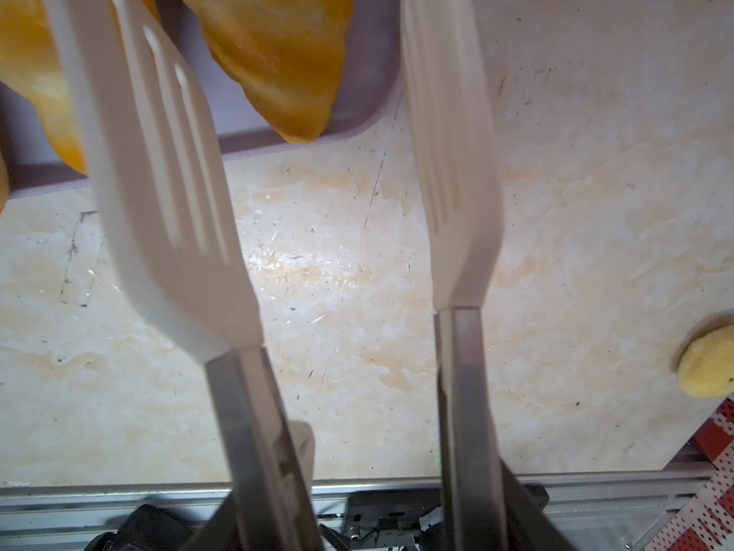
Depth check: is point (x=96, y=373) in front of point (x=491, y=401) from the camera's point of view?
Yep

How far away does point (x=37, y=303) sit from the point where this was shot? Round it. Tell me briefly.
From where the picture was taken, point (x=37, y=303) is about 0.16 m away.

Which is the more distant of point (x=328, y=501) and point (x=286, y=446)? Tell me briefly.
Checking point (x=328, y=501) against point (x=286, y=446), the farther from the camera turns out to be point (x=328, y=501).

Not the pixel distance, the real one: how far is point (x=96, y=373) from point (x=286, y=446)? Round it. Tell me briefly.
Point (x=96, y=373) and point (x=286, y=446) sit about 0.20 m from each other.

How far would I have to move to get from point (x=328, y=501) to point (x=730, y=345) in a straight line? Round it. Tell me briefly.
As the crow flies, point (x=328, y=501) to point (x=730, y=345) is 0.33 m.

